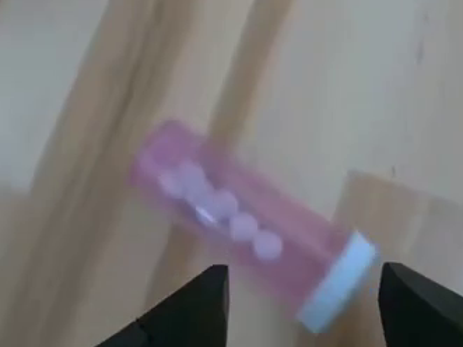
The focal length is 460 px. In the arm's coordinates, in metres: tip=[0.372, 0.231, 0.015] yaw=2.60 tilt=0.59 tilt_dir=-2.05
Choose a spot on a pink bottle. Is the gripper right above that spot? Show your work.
Pink bottle: at (249, 242)
Where the gripper would land: (308, 283)
Error right in the picture: about -0.014 m
Error up in the picture: about 0.011 m
Picture right, in the arm's axes = (cos(yaw), sin(yaw)) = (cos(2.60), sin(2.60)) = (-0.857, 0.516)
Picture up, in the arm's axes = (-sin(yaw), cos(yaw)) = (-0.516, -0.857)
Move = error right * picture right + error up * picture up = -0.014 * (-0.857, 0.516) + 0.011 * (-0.516, -0.857) = (0.006, -0.017) m
Target = tip + move = (0.372, 0.231) + (0.006, -0.017) = (0.378, 0.214) m
Length of the move = sqrt(0.006^2 + (-0.017)^2) = 0.018 m
Lined up (within 0.02 m)? 0.018 < 0.02, so yes
